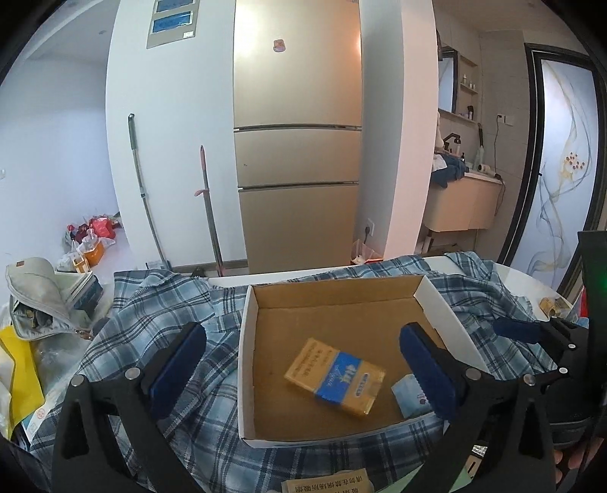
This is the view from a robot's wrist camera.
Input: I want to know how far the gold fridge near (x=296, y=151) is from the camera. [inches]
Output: 34.3
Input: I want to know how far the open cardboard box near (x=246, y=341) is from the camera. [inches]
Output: 8.5
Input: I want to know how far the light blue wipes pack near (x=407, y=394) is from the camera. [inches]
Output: 6.9
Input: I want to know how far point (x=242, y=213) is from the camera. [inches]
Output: 38.0
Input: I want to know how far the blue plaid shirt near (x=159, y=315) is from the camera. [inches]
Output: 9.8
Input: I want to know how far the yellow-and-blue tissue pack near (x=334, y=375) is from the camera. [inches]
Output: 7.9
